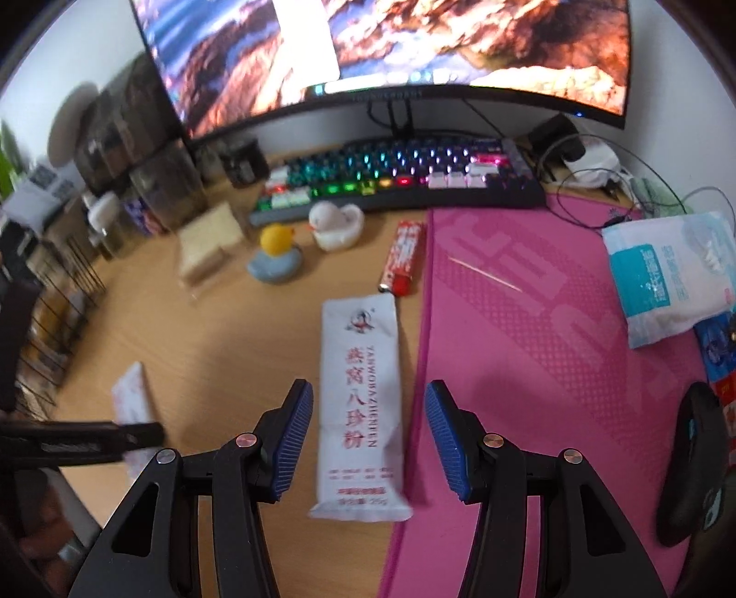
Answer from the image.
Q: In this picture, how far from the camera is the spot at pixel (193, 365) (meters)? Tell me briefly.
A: Depth: 0.198 metres.
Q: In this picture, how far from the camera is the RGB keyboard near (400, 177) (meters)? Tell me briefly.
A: Depth: 0.256 metres.
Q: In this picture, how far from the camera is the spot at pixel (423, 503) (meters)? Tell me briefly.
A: Depth: 0.119 metres.
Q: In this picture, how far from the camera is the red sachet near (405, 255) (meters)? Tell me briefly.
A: Depth: 0.213 metres.
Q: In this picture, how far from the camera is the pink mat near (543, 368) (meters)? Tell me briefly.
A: Depth: 0.148 metres.
